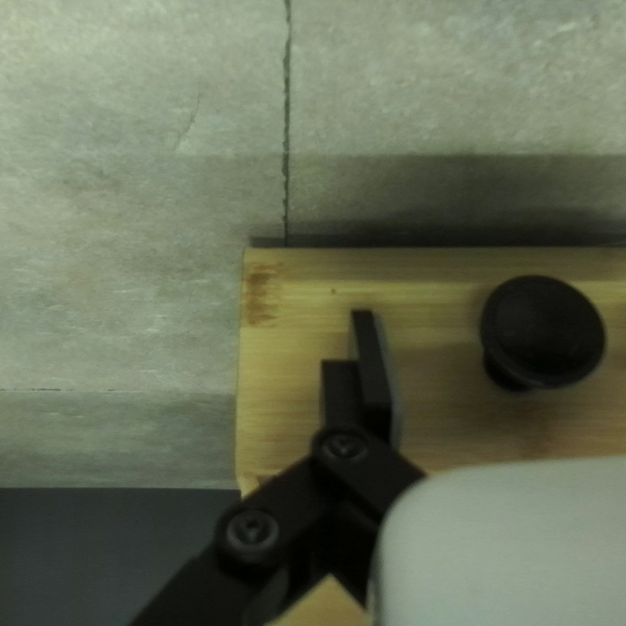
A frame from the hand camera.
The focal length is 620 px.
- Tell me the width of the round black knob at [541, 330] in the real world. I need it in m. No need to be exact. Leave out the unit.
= 0.03
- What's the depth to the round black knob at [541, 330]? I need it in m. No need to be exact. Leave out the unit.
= 0.16
